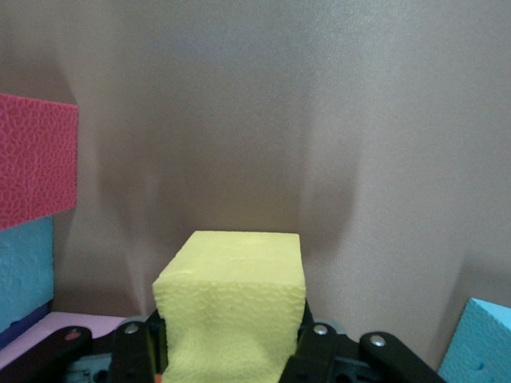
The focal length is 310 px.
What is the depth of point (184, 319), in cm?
12.2
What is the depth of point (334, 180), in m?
0.17
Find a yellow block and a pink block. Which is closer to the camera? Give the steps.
Yellow block: at (229, 294), depth ~ 11.8 cm
Pink block: at (37, 129), depth ~ 14.8 cm
Comparison: 11.8 < 14.8
Closer to the camera: yellow block
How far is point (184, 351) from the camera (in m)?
0.12
